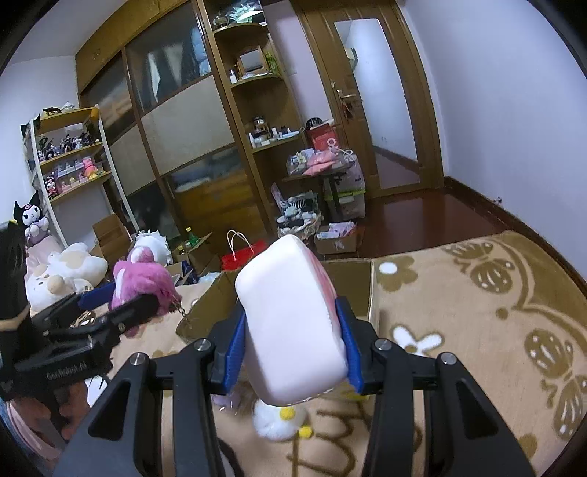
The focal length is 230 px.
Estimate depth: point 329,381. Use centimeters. 8.1 cm
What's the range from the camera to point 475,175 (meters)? 1.237 m
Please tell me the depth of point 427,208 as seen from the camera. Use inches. 60.4 in
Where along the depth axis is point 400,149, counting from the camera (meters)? 1.706 m
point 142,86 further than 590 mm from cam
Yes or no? yes
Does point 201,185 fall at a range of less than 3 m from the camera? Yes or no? yes
